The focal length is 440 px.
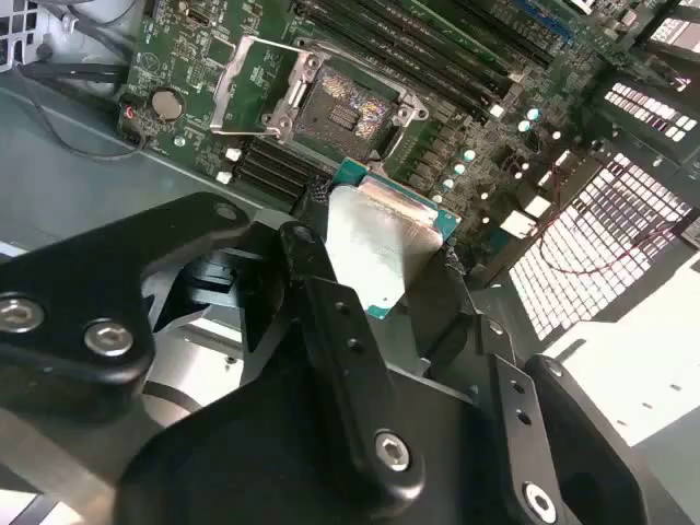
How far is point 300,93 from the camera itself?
29.1 cm

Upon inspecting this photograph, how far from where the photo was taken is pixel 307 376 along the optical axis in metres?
0.076

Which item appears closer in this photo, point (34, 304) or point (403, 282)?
point (34, 304)

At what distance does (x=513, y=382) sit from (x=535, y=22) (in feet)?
0.859

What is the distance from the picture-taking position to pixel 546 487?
0.226 ft

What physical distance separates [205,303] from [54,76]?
0.298m

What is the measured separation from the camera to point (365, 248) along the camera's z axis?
0.143 meters

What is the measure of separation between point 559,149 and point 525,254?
0.079 meters

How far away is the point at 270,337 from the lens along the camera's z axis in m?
0.099

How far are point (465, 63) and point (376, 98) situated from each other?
62 mm

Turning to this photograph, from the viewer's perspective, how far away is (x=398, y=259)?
0.148m

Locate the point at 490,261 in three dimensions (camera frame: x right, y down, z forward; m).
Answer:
(0.117, 0.001, 0.357)

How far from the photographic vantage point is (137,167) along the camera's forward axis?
11.99 inches

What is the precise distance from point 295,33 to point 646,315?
0.855 ft

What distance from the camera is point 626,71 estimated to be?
0.834 feet

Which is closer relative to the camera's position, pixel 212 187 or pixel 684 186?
pixel 684 186

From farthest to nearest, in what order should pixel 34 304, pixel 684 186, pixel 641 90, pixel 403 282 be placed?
pixel 641 90 > pixel 684 186 > pixel 403 282 > pixel 34 304

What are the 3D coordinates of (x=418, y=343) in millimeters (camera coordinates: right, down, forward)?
(22, 26, 136)

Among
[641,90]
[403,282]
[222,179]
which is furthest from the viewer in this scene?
[222,179]

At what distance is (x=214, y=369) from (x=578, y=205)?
0.341 metres

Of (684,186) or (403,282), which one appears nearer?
(403,282)

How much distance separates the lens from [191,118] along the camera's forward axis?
31.0cm

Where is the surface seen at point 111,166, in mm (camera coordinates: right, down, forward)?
(-160, -63, 291)
